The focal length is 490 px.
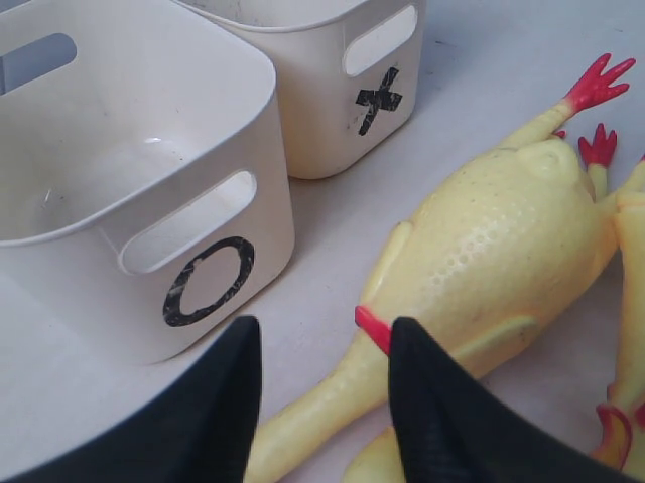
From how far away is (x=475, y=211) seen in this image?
0.729ft

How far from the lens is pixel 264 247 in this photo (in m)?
0.32

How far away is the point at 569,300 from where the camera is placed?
0.24 metres

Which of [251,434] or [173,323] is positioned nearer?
[251,434]

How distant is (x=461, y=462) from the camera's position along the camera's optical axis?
6.5 cm

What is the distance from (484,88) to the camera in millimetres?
480

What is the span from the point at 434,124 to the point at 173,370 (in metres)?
0.30

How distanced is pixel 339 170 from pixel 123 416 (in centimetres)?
23.8

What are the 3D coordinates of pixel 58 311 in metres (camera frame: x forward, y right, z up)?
(0.258, -0.135, -0.047)

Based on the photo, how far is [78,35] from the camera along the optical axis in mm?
402

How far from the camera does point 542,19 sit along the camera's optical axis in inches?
21.64

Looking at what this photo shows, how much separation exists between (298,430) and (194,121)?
28.6cm

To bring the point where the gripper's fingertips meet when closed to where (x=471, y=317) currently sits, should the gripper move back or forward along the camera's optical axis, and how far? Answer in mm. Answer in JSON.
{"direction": "forward", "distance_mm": 101}

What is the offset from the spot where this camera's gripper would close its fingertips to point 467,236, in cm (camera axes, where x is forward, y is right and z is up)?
(10.2, 6.3, 2.4)

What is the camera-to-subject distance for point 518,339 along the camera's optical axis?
22.4cm

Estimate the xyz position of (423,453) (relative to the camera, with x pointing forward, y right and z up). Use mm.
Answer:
(88, 18, -41)

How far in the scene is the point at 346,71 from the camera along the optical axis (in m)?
0.35

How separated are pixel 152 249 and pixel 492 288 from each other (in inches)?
10.34

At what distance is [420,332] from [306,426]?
5.81 inches

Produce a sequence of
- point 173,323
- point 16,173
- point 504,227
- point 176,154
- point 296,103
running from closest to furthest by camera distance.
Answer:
point 504,227, point 173,323, point 296,103, point 16,173, point 176,154

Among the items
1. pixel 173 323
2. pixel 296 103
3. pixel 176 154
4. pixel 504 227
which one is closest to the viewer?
pixel 504 227

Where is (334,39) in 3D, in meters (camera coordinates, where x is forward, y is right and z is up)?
(0.319, 0.008, 0.115)

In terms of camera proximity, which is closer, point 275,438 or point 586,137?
point 275,438

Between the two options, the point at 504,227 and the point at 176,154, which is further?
the point at 176,154

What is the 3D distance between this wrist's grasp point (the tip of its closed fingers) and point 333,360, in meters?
0.20

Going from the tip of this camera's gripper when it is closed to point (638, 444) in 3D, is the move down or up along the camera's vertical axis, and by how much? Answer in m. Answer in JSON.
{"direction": "down", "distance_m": 0.066}

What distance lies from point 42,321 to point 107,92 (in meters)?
0.20
